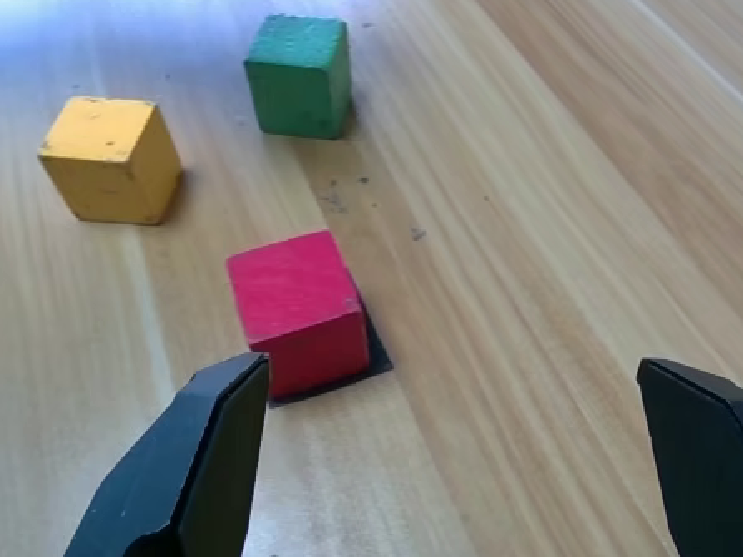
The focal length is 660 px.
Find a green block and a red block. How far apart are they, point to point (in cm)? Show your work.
Green block: pixel (296, 64), depth: about 29.4 cm
Red block: pixel (296, 293), depth: about 22.6 cm
Offset across the image: about 10.9 cm
Depth offset = 29.4 - 22.6 = 6.8 cm
Total distance = sqrt(offset across the image^2 + depth offset^2) = sqrt(10.9^2 + 6.8^2) = 12.8 cm
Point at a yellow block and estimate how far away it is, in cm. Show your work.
Pixel: (107, 152)
Edge pixels: (38, 155), (179, 165)
Span in the image = sqrt((179 - 38)^2 + (165 - 155)^2) = 141 px
Actual span: about 5.9 cm
Distance from the camera = focal length * actual span / span in the image = 660 * 5.9 / 141 = 27.6 cm
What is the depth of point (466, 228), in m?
0.29
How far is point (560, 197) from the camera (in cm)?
30.0
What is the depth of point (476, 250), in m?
0.28
